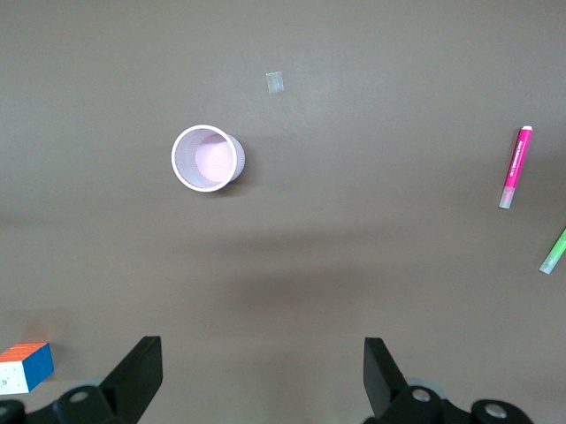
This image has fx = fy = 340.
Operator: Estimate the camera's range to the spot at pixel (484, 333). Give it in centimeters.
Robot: approx. 59.7 cm
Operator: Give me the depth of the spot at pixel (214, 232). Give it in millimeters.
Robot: approx. 576 mm
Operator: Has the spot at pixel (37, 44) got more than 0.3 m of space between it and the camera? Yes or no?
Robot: yes
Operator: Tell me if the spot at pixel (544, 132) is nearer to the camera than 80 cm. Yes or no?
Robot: yes
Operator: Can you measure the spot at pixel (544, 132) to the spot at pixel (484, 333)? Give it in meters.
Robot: approx. 0.348 m
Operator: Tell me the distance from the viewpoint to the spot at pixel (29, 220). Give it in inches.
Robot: approx. 22.9 in
